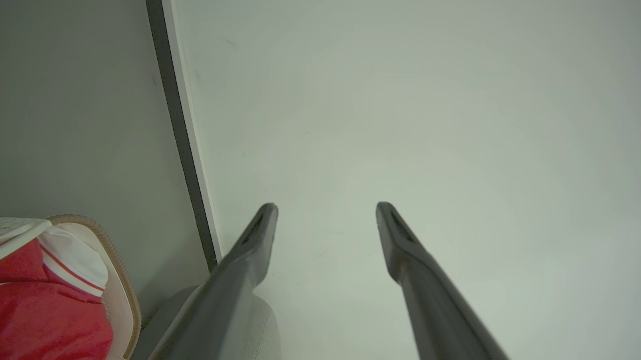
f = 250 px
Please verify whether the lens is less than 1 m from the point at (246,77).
yes
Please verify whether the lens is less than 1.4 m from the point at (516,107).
yes
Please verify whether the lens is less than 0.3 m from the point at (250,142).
no
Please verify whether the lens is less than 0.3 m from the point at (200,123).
no
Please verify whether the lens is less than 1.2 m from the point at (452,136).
yes
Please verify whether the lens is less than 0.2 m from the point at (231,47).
no
